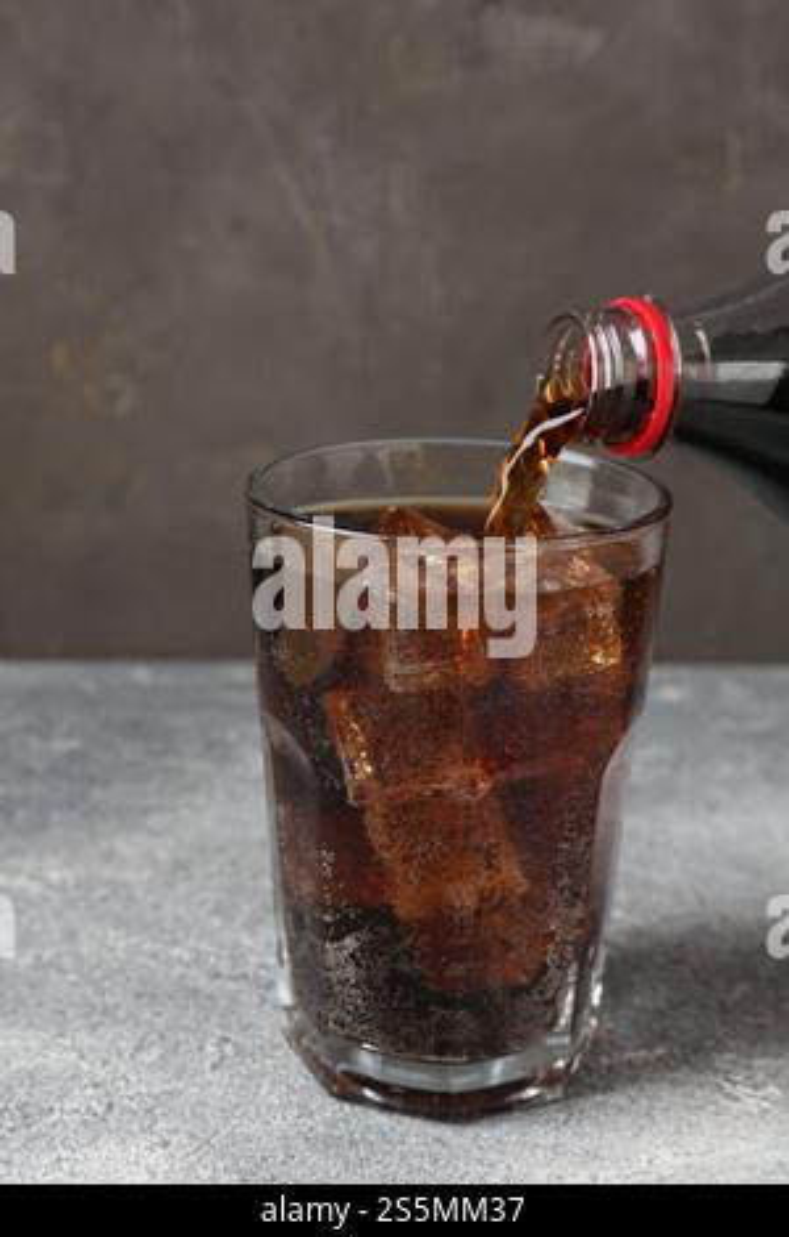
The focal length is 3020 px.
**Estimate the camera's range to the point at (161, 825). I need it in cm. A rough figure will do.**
74cm

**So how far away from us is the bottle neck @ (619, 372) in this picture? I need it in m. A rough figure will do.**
0.60m

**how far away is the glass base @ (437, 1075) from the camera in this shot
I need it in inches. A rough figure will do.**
24in

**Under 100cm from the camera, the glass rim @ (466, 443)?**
yes

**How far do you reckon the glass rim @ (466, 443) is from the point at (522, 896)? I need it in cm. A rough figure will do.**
10cm

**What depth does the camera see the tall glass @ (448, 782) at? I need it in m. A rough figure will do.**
0.58m

